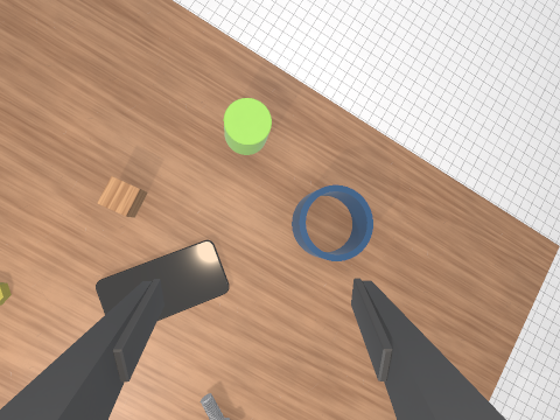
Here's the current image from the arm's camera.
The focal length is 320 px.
nearest to cam (the point at (336, 29)|the bolt at (211, 408)) ... The bolt at (211, 408).
nearest to cam (the point at (547, 198)|the cylinder at (246, 125)) ... The cylinder at (246, 125).
nearest to cam (the block at (121, 197)|the point at (336, 398)) ... The block at (121, 197).
the phone at (179, 275) depth value ... 39.2 cm.
depth at the point at (291, 145) ... 43.3 cm.
the point at (195, 137) camera range ... 41.4 cm.
sensor-to-point at (331, 258) distance ... 38.2 cm.
the point at (191, 161) distance from viewpoint ... 41.2 cm.
